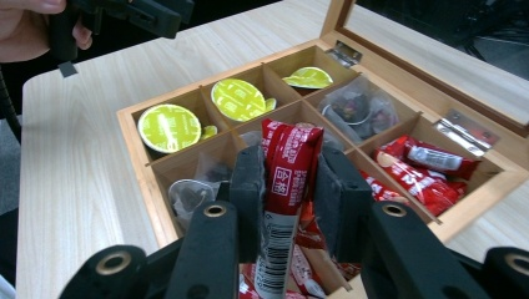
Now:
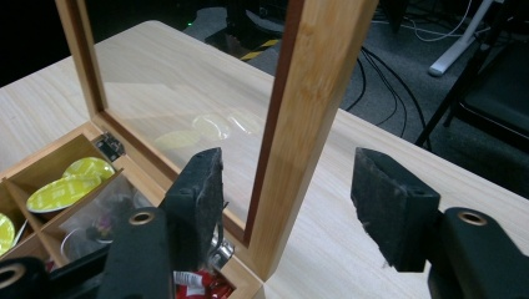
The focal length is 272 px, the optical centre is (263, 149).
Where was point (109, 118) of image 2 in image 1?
[348, 33]
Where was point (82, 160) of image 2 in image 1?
[307, 68]
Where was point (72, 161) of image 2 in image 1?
[300, 67]
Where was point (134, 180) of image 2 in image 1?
[374, 81]
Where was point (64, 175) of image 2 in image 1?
[292, 76]
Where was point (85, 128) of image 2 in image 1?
[317, 42]
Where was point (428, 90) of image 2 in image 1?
out of view
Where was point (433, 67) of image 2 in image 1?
out of view
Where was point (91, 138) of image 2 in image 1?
[325, 49]
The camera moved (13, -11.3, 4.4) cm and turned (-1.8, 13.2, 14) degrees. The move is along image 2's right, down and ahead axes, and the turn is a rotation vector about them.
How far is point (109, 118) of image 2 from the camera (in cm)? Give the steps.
Same point in image 1: (348, 33)
Lens distortion: small
Corrected for the turn = (348, 33) rotated by (1.8, -13.2, -14) degrees = (254, 17)
Parallax in x = 254 − 109 = 145 px
Pixels from centre = 254 − 263 = -9 px
Depth = (focal length × move right − pixels from centre × move ahead) / parallax = (272 × 13 − (-9) × 4.4) / 145 = (3536 − (-39.6)) / 145 = 3575.6 / 145 = 24.7 cm
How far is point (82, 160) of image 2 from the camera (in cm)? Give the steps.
Same point in image 1: (307, 68)
Lens distortion: small
Corrected for the turn = (307, 68) rotated by (1.8, -13.2, -14) degrees = (223, 58)
Parallax in x = 223 − 82 = 141 px
Pixels from centre = 223 − 263 = -40 px
Depth = (focal length × move right − pixels from centre × move ahead) / parallax = (272 × 13 − (-40) × 4.4) / 141 = (3536 − (-176)) / 141 = 3712 / 141 = 26.3 cm
